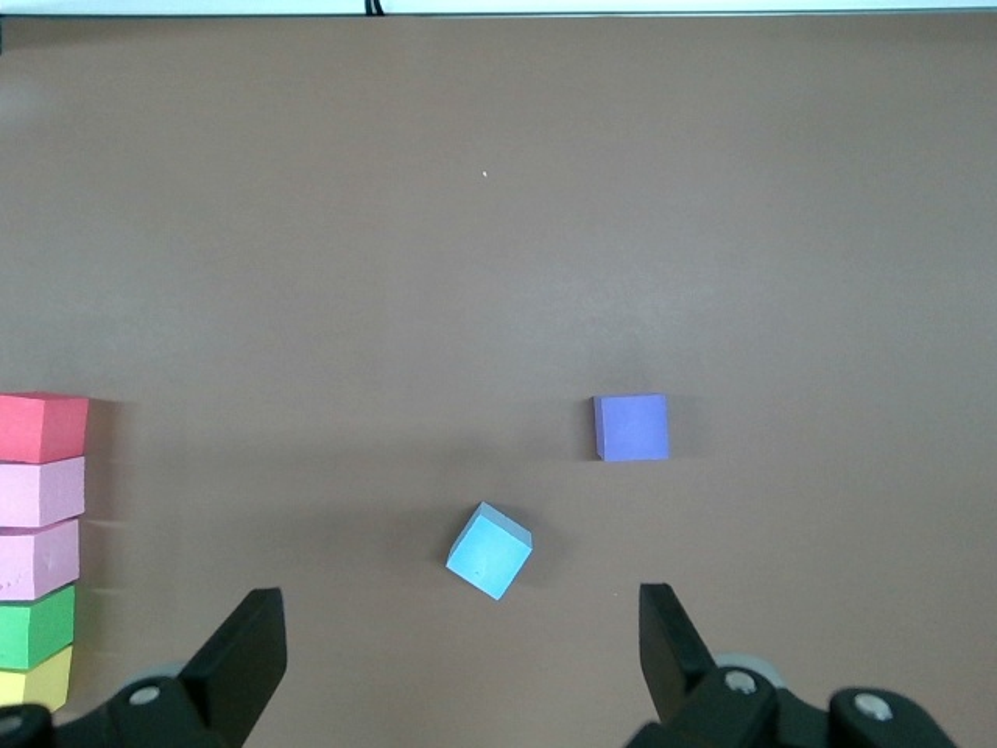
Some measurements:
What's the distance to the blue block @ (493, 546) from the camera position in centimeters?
56.3 centimeters

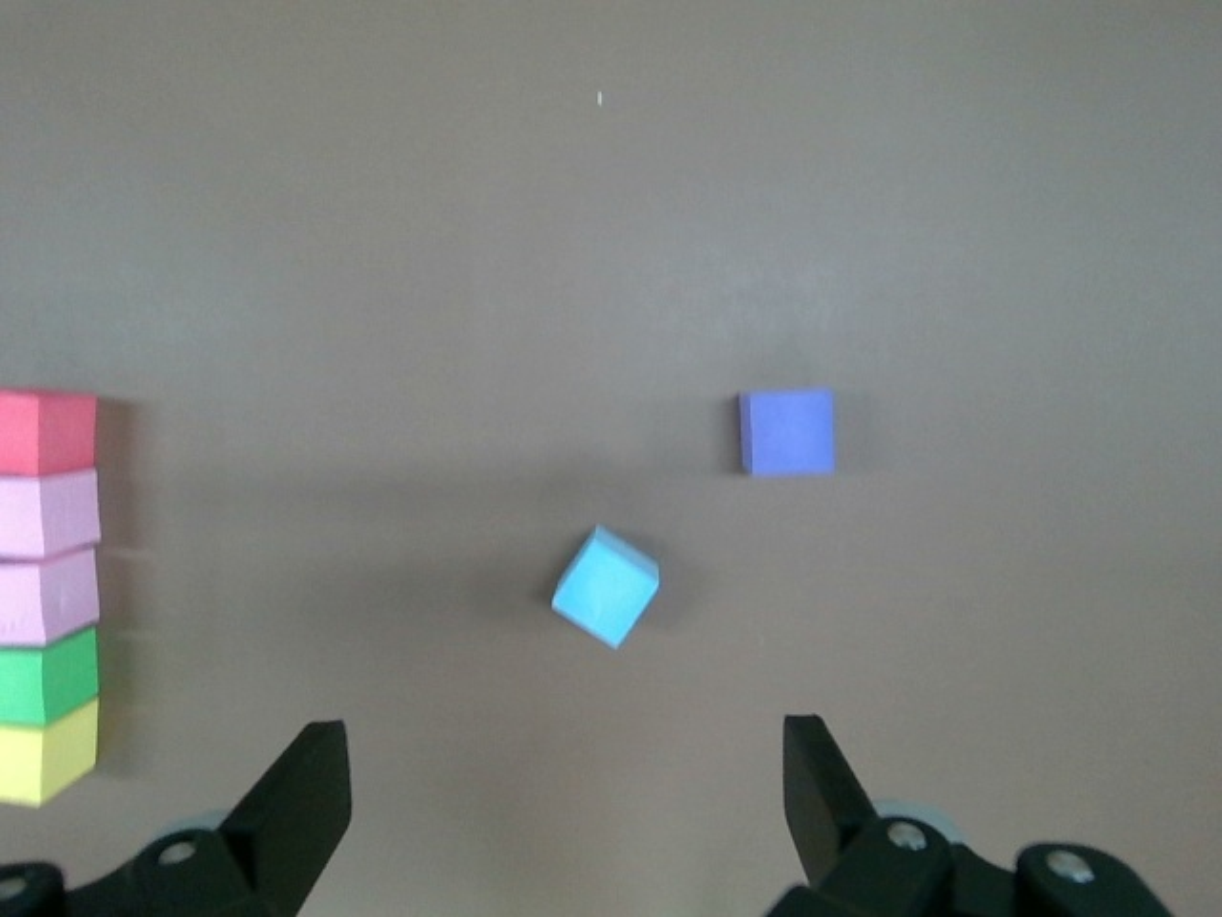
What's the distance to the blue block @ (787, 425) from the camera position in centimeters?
53.4 centimeters

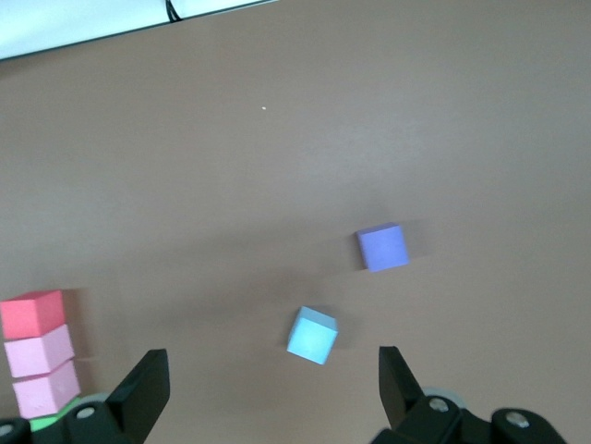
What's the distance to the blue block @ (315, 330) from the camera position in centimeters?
55.3 centimeters

